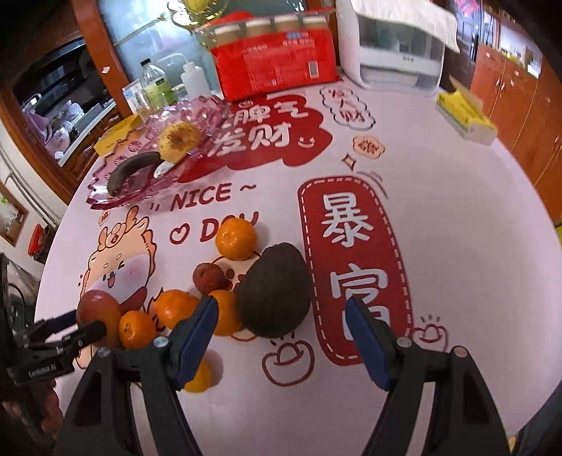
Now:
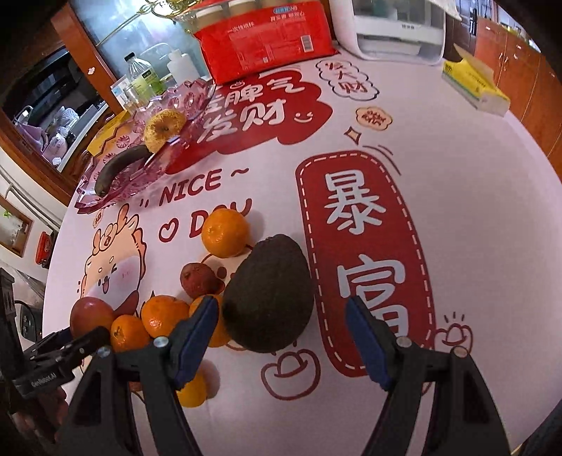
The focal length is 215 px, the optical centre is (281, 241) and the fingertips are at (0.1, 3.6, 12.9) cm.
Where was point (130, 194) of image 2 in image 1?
[145, 197]
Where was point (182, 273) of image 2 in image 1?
[196, 271]
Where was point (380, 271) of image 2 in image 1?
[367, 277]
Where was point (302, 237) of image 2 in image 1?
[302, 247]
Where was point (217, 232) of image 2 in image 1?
[231, 237]
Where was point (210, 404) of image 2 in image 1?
[212, 392]
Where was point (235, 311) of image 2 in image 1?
[243, 307]
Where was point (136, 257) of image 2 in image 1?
[146, 256]
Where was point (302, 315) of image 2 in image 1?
[302, 312]
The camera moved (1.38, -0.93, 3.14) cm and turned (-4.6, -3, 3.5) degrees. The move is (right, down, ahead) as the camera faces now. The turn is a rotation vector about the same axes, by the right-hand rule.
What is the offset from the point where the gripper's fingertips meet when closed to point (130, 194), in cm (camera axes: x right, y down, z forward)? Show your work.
Match in image 1: (145, 197)
Lens distortion: too large to triangulate
Estimated depth ≈ 20.7 cm
Right of the camera ≈ -18.2 cm
Down from the camera ≈ -5.6 cm
Offset = (right, down, depth) − fingertips = (-18.2, -5.6, 20.7) − (0.1, 3.6, 12.9) = (-18.3, -9.2, 7.8) cm
Would closing now pinch that exact spot? no
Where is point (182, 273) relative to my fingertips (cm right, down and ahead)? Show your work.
Match in image 1: (196, 271)
Lens distortion: too large to triangulate
Estimated depth ≈ 16.3 cm
Right of the camera ≈ -8.2 cm
Down from the camera ≈ 2.6 cm
Offset = (right, down, depth) − fingertips = (-8.2, 2.6, 16.3) − (0.1, 3.6, 12.9) = (-8.3, -1.0, 3.4) cm
Would closing now pinch that exact spot? no
